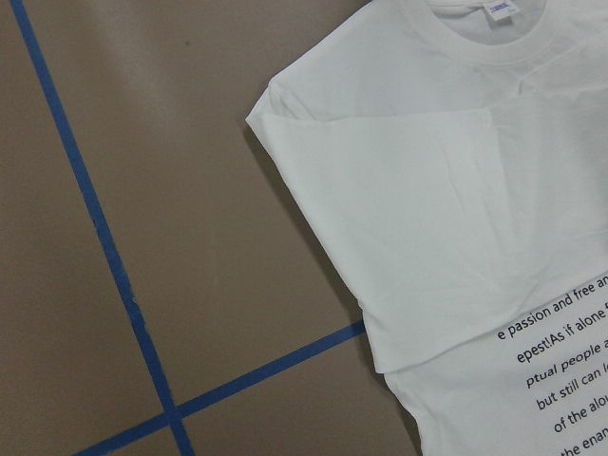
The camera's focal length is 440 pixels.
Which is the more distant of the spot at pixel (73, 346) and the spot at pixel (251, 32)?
The spot at pixel (251, 32)
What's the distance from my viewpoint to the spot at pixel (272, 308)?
About 14.1 inches
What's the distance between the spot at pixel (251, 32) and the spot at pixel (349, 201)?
About 7.0 inches
